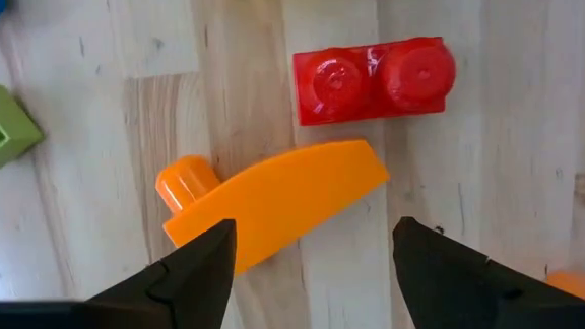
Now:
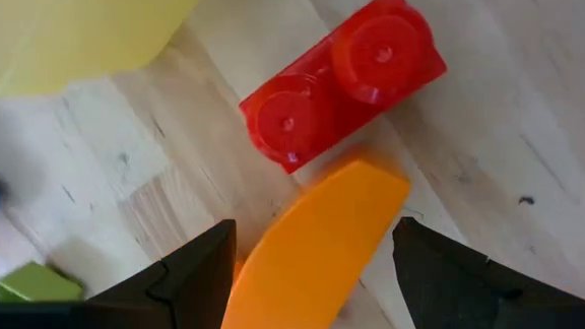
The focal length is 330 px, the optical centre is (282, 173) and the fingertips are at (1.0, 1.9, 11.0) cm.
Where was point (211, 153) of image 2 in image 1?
[238, 81]
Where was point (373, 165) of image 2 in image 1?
[372, 149]
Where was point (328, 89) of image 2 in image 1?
[372, 78]
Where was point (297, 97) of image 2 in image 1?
[351, 71]
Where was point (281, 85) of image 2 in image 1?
[345, 56]
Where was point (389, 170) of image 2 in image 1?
[378, 160]
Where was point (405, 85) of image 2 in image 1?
[417, 105]
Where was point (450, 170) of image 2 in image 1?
[403, 185]
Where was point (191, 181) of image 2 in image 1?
[208, 93]
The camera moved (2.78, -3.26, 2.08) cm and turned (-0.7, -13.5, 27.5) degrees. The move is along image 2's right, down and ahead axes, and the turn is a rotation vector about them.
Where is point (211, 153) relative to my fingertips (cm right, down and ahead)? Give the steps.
In image 1: (238, 81)
Lens distortion: small
Corrected for the turn = (238, 81) rotated by (0.7, 13.5, -27.5) degrees = (275, 91)
Parallax in x = 275 - 211 = 64 px
Pixels from centre = 275 - 282 = -7 px
Depth = (focal length × move right - pixels from centre × move ahead) / parallax = (330 × 2.78 - (-7) × 2.08) / 64 = (917.4 - (-14.56)) / 64 = 931.96 / 64 = 14.6 cm
Right of the camera = (x - centre x) × depth / focal length = (211 - 282) × 14.6 / 330 = -3.1 cm
Down from the camera = (y - centre y) × depth / focal length = (153 - 173) × 14.6 / 330 = -0.9 cm
Offset = (right, down, depth) - fingertips = (-3.1, -0.9, 14.6) - (1.0, 1.9, 11.0) = (-4.1, -2.8, 3.6) cm
Is that point where the fingertips would close? no
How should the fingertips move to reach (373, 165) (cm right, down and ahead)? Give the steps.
In image 1: (372, 149)
Lens distortion: small
Corrected for the turn = (372, 149) rotated by (0.7, 13.5, -27.5) degrees = (435, 81)
Parallax in y = 81 - 165 = -84 px
Pixels from centre = 81 - 173 = -92 px
Depth = (focal length × move down - pixels from centre × move ahead) / parallax = (330 × (-3.26) - (-92) × 2.08) / (-84) = (-1075.8 - (-191.36)) / (-84) = -884.44 / (-84) = 10.5 cm
Right of the camera = (x - centre x) × depth / focal length = (373 - 282) × 10.5 / 330 = 2.9 cm
Down from the camera = (y - centre y) × depth / focal length = (165 - 173) × 10.5 / 330 = -0.3 cm
Offset = (right, down, depth) - fingertips = (2.9, -0.3, 10.5) - (1.0, 1.9, 11.0) = (1.9, -2.2, -0.5) cm
Is that point where the fingertips would close? no
